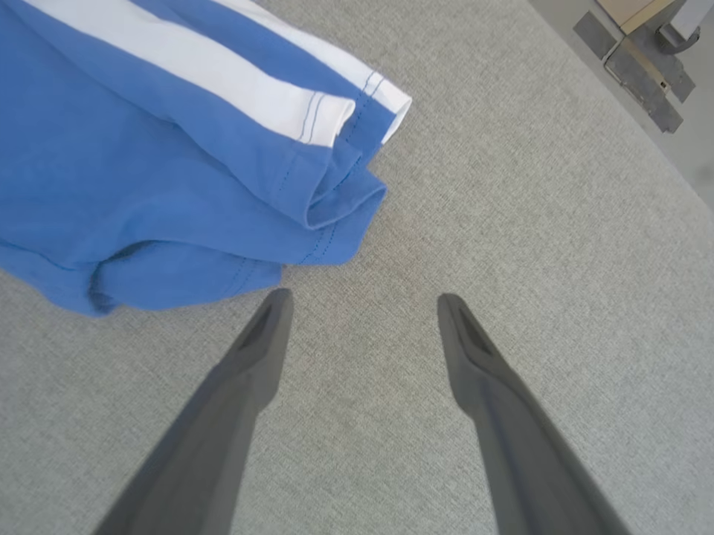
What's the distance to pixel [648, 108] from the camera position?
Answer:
~631 millimeters
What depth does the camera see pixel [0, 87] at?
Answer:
~148 millimeters
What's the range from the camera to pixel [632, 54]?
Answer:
~624 millimeters
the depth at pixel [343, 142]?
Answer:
~168 millimeters
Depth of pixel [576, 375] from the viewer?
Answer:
~206 millimeters
